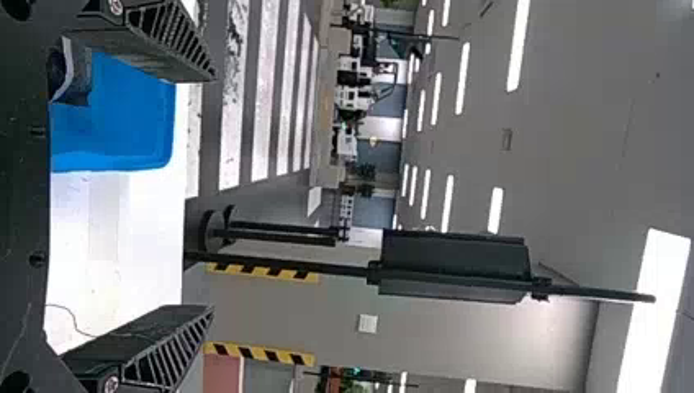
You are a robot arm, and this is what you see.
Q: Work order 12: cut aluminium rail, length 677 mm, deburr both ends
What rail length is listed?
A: 677 mm
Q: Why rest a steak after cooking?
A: Resting lets the juices settle, so less runs out when the steak is cut.
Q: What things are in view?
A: Blue bin, white table, black stand, gripper fingers, ceiling lights
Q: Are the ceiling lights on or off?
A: On
Q: Compute the norm of the vector from the blue bin located at column 121, row 121 to the point at column 486, row 352. Report lengths in centimetres. Digits only.
A: 251
Q: From this vantage point, how far off is the blue bin located at column 121, row 121, in centimetres? Digits only.
A: 37
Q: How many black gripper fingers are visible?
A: Two
